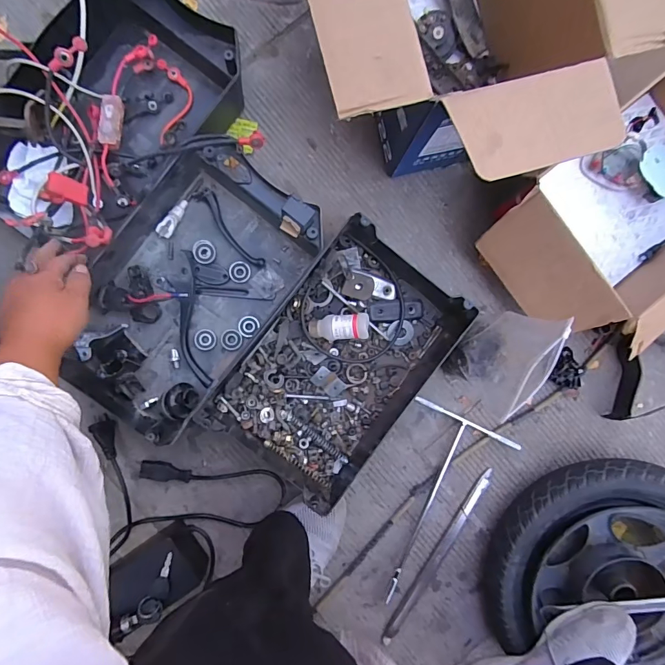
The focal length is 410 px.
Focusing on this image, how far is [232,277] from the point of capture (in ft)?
1.92

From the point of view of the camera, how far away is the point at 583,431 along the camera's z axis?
25.05 inches

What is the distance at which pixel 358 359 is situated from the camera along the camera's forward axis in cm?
59.9

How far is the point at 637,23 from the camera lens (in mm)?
418

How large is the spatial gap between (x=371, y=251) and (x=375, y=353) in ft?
0.48

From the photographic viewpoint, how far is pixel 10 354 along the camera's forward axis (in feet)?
1.15

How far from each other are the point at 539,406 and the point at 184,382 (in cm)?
52.8

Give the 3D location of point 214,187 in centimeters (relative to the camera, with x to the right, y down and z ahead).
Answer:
(-16.8, -20.6, 58.8)

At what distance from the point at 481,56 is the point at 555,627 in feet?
2.62

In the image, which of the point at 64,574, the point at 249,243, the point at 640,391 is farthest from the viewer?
the point at 640,391

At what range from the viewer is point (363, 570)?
0.61 m

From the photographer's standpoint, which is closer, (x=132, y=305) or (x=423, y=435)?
(x=132, y=305)

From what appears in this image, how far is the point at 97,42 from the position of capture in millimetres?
588

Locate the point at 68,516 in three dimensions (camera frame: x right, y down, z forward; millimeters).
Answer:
(-159, 111, 249)

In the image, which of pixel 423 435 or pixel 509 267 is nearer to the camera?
pixel 509 267

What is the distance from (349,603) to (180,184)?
0.65 m

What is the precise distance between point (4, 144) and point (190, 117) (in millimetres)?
266

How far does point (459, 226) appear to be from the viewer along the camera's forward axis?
62.4cm

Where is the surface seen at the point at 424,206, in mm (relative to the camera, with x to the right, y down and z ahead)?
(137, -187, 616)

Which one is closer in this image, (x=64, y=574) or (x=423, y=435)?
(x=64, y=574)

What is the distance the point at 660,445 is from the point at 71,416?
0.81 metres

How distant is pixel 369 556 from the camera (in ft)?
2.00

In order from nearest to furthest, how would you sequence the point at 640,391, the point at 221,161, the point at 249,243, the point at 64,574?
the point at 64,574 < the point at 221,161 < the point at 249,243 < the point at 640,391
